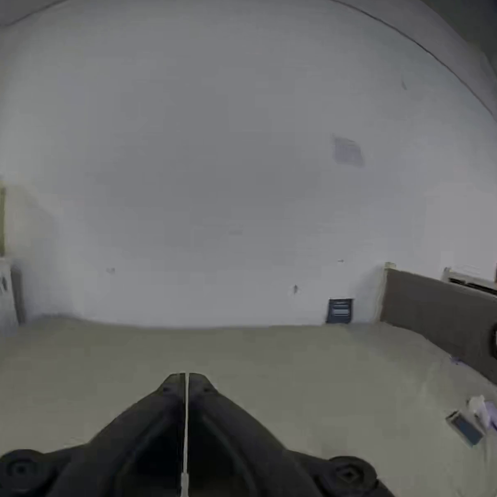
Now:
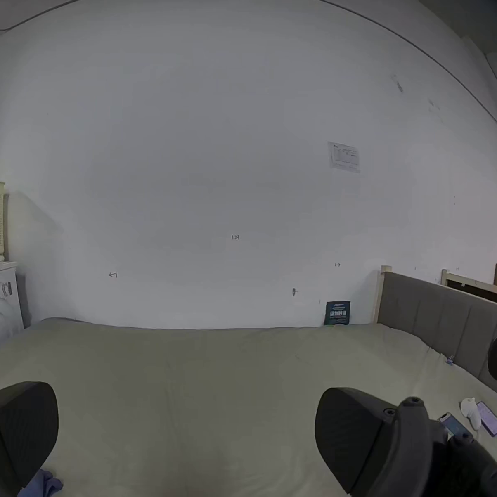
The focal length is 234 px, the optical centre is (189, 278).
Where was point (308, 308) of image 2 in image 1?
[309, 305]
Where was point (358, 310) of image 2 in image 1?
[361, 308]
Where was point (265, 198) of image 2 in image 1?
[266, 193]
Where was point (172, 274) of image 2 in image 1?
[170, 270]
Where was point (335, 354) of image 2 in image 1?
[339, 352]
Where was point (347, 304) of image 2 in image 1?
[349, 301]
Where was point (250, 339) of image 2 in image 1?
[251, 338]
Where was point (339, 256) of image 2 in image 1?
[341, 253]
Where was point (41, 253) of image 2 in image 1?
[38, 249]
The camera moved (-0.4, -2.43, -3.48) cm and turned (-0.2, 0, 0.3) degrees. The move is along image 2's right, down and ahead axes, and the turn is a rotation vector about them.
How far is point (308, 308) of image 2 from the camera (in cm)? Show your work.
Same point in image 1: (309, 305)
Lens distortion: too large to triangulate
Depth by eye ~ 121.1 cm
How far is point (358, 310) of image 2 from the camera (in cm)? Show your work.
Same point in image 1: (361, 308)
Lens distortion: too large to triangulate
Depth by eye ~ 120.0 cm
